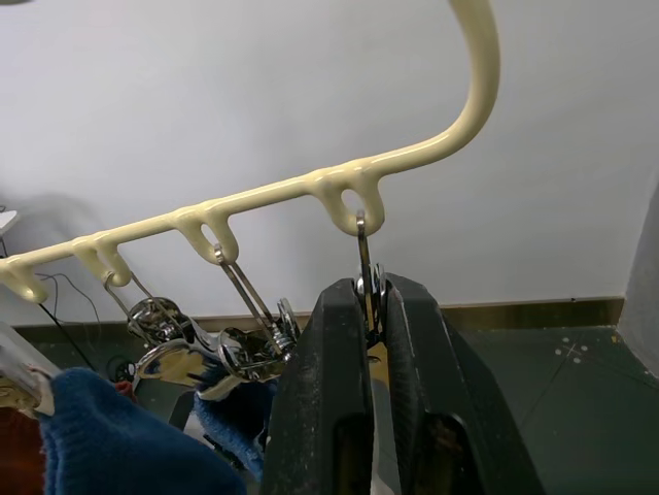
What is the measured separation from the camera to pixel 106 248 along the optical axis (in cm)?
14.8

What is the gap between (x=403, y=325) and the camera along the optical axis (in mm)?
77

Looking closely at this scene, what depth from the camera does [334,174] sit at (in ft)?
0.369

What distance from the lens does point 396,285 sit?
0.093 metres

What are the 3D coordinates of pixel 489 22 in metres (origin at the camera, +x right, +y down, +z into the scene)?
(0.031, -0.043, 0.077)

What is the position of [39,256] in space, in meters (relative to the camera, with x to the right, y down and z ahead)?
(-0.114, 0.004, 0.156)

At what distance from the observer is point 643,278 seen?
854mm

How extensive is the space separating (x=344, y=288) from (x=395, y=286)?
0.46 inches

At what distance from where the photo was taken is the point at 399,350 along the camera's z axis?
0.076 metres

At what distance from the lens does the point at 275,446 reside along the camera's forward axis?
62 mm

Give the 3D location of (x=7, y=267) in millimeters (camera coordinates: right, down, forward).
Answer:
(-122, 8, 150)

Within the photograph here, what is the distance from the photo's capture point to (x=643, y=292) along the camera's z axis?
0.868 meters

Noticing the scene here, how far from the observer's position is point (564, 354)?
103.6cm
